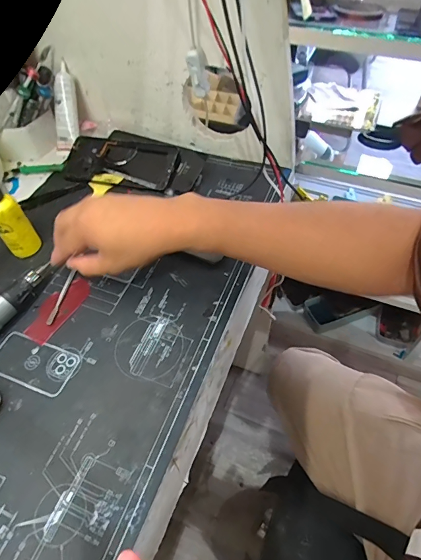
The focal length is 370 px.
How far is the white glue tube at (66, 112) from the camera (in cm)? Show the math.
Edges: (61, 59), (68, 151)
Physical size ≈ 14.0 cm
Apparent size = √((68 − 61)² + (151 − 59)²) = 92 px
Depth = focal length × physical size ÷ apparent size = 370 × 14.0 ÷ 92 = 56.3 cm
